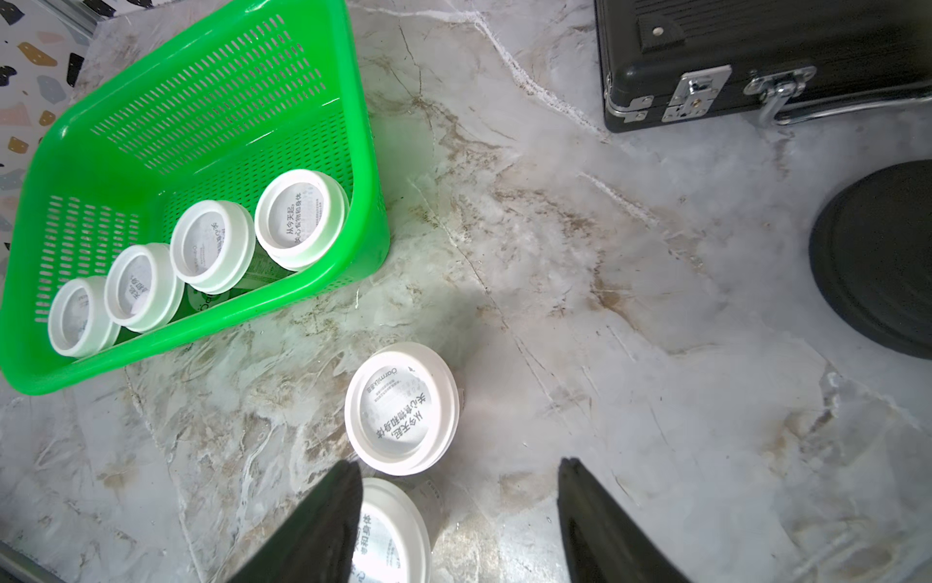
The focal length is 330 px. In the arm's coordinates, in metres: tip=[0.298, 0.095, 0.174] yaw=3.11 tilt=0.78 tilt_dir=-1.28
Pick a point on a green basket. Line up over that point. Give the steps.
Green basket: at (241, 104)
Where the gripper would land: (525, 421)
Error right in the image ≈ -0.276 m
Error up in the image ≈ 0.287 m
Image right, in the arm's axes = (cos(yaw), sin(yaw)) = (cos(3.11), sin(3.11)) = (-1.000, 0.032)
Image up, in the arm's axes = (-sin(yaw), cos(yaw)) = (-0.032, -1.000)
Move = error right × image right + error up × image up = -0.276 × (-1.000, 0.032) + 0.287 × (-0.032, -1.000) = (0.267, -0.296) m
Target = tip + move = (0.298, 0.095) + (0.267, -0.296) = (0.565, -0.201) m
Length of the move = √(0.267² + (-0.296)²) = 0.399 m
Lined up before moving (within 0.02 m)? 0.399 ≥ 0.02, so no
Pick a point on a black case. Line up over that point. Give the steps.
Black case: at (817, 57)
Where the gripper would land: (525, 421)
Error right in the image ≈ 0.187 m
Error up in the image ≈ 0.200 m
Image right, in the arm's axes = (cos(yaw), sin(yaw)) = (cos(3.11), sin(3.11)) = (-1.000, 0.032)
Image up, in the arm's axes = (-sin(yaw), cos(yaw)) = (-0.032, -1.000)
Move = error right × image right + error up × image up = 0.187 × (-1.000, 0.032) + 0.200 × (-0.032, -1.000) = (-0.193, -0.194) m
Target = tip + move = (0.298, 0.095) + (-0.193, -0.194) = (0.105, -0.099) m
Length of the move = √((-0.193)² + (-0.194)²) = 0.274 m
Lined up before moving (within 0.02 m)? 0.274 ≥ 0.02, so no
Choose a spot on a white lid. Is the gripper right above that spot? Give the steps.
White lid: at (82, 331)
Where the gripper would land: (525, 421)
Error right in the image ≈ -0.385 m
Error up in the image ≈ 0.065 m
Image right, in the arm's axes = (cos(yaw), sin(yaw)) = (cos(3.11), sin(3.11)) = (-1.000, 0.032)
Image up, in the arm's axes = (-sin(yaw), cos(yaw)) = (-0.032, -1.000)
Move = error right × image right + error up × image up = -0.385 × (-1.000, 0.032) + 0.065 × (-0.032, -1.000) = (0.383, -0.077) m
Target = tip + move = (0.298, 0.095) + (0.383, -0.077) = (0.681, 0.018) m
Length of the move = √(0.383² + (-0.077)²) = 0.391 m
Lined up (within 0.02 m)? 0.391 ≥ 0.02, so no
